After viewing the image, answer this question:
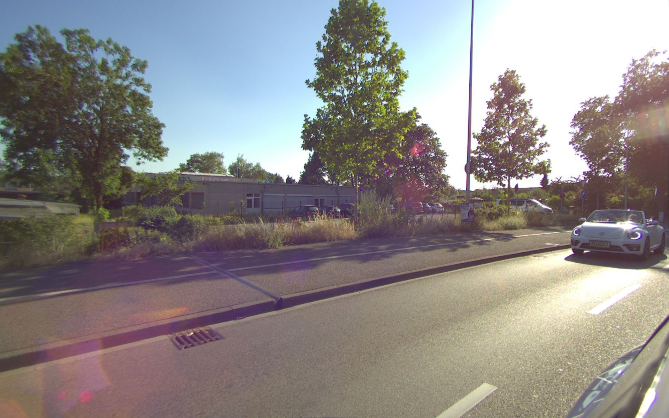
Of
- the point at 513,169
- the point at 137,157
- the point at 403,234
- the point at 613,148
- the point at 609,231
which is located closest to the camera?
the point at 609,231

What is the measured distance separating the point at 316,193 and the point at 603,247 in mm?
41076

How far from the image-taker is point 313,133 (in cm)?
1233

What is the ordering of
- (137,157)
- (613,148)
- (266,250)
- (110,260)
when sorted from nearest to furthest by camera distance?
1. (110,260)
2. (266,250)
3. (137,157)
4. (613,148)

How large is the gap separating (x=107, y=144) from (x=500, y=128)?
3209cm

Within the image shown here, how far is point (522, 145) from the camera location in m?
19.1

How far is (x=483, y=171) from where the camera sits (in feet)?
67.2

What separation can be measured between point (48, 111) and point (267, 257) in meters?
26.8

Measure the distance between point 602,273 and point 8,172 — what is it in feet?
119

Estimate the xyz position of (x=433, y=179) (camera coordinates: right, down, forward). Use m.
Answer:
(16.28, -3.85, 54.44)

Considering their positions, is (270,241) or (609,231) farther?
(609,231)

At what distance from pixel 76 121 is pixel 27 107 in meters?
7.35

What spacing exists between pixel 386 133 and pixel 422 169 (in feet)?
145

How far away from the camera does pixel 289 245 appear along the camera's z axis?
9.72 meters

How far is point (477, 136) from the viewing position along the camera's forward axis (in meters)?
21.5

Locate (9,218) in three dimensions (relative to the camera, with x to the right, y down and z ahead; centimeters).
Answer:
(-1345, 54, 1452)

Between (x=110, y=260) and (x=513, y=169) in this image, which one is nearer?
(x=110, y=260)

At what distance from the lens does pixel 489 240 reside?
12323 mm

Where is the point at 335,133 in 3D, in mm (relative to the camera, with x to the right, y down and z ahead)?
(212, -2592, 12984)

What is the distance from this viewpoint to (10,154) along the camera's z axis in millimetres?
23784

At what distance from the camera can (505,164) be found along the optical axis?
66.3ft

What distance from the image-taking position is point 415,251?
31.0 ft

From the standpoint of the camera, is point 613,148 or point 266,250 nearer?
point 266,250
